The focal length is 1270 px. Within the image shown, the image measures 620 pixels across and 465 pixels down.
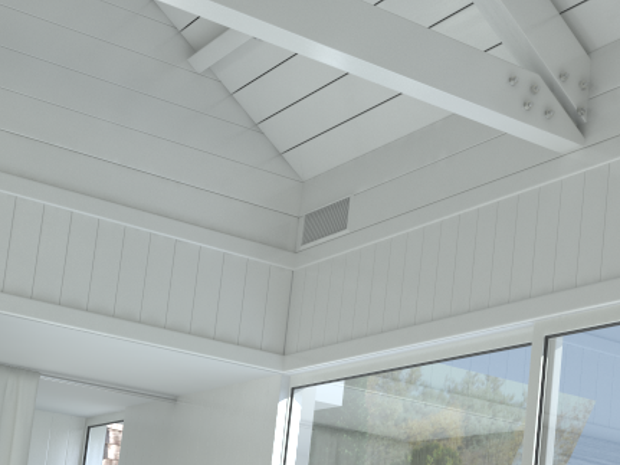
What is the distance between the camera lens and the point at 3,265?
6.14 m

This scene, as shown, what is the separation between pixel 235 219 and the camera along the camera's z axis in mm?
6798

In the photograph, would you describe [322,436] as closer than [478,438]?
No

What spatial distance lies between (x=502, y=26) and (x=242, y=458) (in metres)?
3.01

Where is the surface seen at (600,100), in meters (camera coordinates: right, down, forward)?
(1.13, -0.51, 4.99)

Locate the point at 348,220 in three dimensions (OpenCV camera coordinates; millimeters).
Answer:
(197, -54, 6493)

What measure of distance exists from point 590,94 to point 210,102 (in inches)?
95.4

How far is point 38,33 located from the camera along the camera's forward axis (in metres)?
6.46

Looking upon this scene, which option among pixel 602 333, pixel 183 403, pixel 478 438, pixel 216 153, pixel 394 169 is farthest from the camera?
pixel 183 403

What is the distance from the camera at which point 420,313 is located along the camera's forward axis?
18.8 feet

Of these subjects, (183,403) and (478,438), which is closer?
(478,438)

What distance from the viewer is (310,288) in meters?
6.70

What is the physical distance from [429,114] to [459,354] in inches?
46.8

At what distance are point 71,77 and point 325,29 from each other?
7.71 ft

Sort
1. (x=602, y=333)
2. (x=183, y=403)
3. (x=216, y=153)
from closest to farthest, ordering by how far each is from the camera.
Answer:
(x=602, y=333)
(x=216, y=153)
(x=183, y=403)

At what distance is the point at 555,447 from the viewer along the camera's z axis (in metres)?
4.73

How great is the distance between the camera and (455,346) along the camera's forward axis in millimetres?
5528

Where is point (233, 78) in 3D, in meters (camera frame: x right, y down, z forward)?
(-0.38, -0.77, 6.82)

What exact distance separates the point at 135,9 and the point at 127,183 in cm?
89

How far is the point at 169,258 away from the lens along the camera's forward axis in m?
6.57

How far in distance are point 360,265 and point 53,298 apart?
4.84ft

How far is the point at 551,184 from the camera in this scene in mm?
5129

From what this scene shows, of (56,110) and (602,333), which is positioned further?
(56,110)
